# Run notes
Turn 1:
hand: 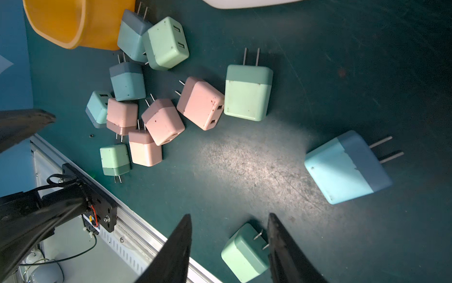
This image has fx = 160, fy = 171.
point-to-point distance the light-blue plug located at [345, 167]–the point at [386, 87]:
6.8 centimeters
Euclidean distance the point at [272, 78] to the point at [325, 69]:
4.6 centimeters
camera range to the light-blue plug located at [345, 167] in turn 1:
12.6 centimeters
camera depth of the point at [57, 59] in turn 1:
33.3 centimeters
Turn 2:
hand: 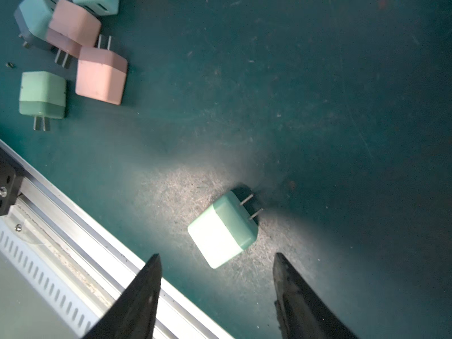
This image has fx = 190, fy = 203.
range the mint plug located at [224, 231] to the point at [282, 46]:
15.4 centimeters
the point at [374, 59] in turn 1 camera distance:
12.7 centimeters
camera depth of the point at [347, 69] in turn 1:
13.5 centimeters
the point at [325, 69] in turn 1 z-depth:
14.2 centimeters
